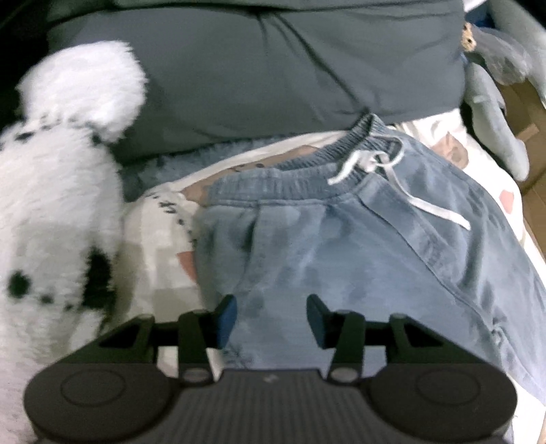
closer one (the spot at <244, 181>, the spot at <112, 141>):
the spot at <112, 141>
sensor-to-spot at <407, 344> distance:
7.0 centimetres
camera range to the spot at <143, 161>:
28.5 centimetres
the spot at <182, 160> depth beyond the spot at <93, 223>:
17.3 centimetres
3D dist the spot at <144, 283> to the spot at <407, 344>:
20.3 centimetres
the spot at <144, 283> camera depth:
20.1 centimetres
